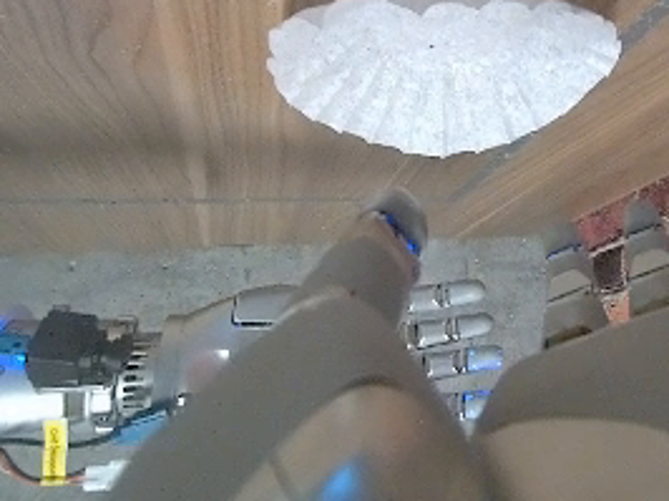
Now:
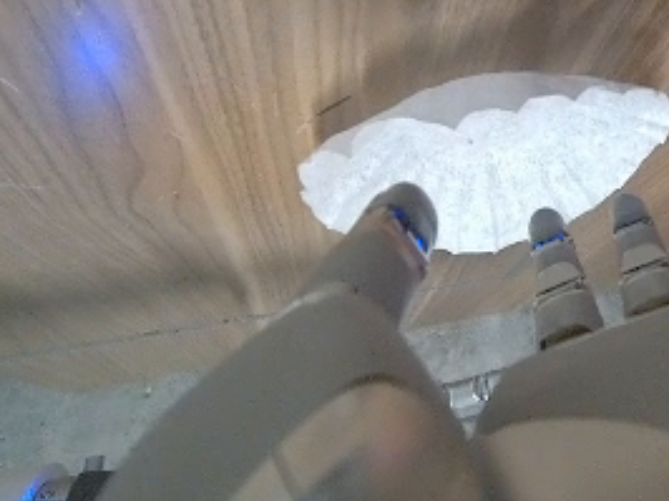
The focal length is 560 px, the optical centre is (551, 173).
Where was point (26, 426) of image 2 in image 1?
out of view
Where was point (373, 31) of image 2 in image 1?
out of view
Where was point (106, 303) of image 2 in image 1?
[47, 157]
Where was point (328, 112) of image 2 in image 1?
out of view
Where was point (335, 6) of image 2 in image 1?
out of view
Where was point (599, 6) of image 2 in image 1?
out of view
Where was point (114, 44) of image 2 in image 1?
out of view
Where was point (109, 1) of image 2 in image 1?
out of view
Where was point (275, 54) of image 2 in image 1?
out of view
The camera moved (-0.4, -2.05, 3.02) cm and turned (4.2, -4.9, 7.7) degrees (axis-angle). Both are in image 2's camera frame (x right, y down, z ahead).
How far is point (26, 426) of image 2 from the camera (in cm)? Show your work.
In image 1: out of view, so can't triangulate
Estimated depth ≈ 68.3 cm
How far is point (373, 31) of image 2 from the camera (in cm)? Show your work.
In image 1: out of view, so can't triangulate
Estimated depth ≈ 21.7 cm
